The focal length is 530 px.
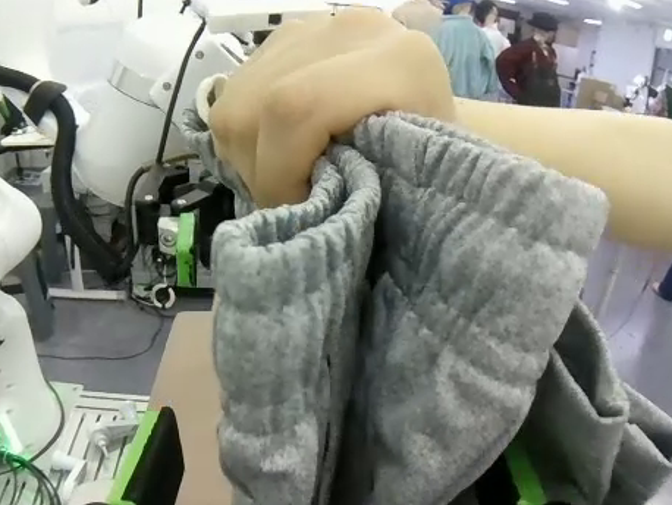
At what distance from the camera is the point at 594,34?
513.4 cm

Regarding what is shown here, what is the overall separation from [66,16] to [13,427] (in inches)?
87.42

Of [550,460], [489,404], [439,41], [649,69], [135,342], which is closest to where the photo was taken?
[489,404]

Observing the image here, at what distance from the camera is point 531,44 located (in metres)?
3.60

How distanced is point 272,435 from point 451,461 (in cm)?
3.4

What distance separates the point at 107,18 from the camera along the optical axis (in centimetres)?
219.9

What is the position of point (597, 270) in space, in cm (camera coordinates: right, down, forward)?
(174.0, 11.0, 324.5)

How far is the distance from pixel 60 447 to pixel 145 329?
1.62 m

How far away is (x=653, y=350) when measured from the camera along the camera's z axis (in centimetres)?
246.5

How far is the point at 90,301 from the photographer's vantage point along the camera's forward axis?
2462 mm

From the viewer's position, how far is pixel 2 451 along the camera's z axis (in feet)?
2.20

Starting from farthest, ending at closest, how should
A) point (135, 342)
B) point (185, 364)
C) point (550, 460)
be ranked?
point (135, 342) → point (185, 364) → point (550, 460)

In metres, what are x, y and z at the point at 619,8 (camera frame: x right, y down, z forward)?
(3.160, -2.751, 4.917)

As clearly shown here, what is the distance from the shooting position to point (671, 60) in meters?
5.04

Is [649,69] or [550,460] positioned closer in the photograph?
[550,460]

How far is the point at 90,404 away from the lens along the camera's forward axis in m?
0.83

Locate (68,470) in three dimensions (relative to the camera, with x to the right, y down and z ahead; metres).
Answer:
(-0.412, 0.332, 0.698)

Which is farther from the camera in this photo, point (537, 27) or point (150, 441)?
point (537, 27)

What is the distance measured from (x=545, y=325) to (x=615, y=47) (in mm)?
6368

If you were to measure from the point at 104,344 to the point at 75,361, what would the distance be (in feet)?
0.57

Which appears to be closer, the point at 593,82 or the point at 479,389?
the point at 479,389

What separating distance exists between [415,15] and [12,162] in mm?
3168

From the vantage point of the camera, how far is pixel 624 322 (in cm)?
271.4
